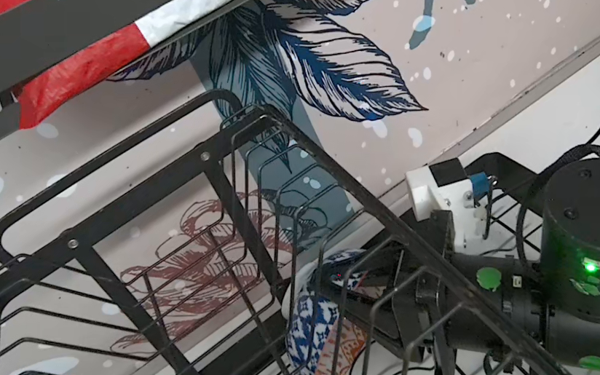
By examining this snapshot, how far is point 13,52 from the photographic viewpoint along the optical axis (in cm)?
25.4

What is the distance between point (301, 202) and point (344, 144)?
8.2cm

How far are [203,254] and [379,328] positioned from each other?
29.1 cm

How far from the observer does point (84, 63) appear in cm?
27.5

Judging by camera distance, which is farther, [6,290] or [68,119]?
[68,119]

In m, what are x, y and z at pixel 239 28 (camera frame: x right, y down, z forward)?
(-0.056, -0.143, 0.471)

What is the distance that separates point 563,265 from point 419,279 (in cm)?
8.0

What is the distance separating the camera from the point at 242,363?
0.45m

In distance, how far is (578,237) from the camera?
0.22m

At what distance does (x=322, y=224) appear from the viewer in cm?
61.3

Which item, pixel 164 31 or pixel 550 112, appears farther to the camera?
pixel 550 112

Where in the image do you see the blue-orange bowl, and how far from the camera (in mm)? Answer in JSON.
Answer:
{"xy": [318, 345], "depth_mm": 367}

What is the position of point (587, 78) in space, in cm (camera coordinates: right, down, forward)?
(37.8, -13.4, 60.3)

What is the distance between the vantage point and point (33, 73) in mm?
267

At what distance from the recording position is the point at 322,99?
54.3cm

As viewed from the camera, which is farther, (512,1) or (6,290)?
(512,1)

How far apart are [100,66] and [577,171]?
260 millimetres

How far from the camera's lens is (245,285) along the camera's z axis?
1.967 feet
